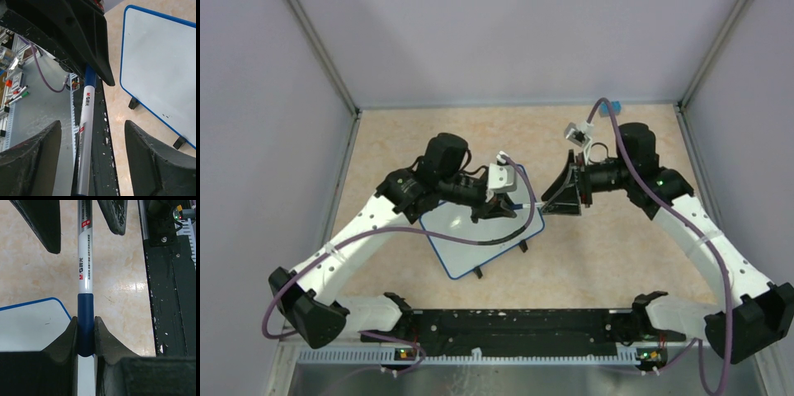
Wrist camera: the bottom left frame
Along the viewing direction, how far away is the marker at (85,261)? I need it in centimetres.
12.0 cm.
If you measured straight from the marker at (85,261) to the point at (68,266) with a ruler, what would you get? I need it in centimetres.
33.8 cm.
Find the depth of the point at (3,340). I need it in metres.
0.257 m.
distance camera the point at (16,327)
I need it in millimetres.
285 mm.
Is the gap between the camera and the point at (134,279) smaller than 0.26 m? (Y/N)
N.
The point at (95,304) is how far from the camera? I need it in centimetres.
42.4 cm.
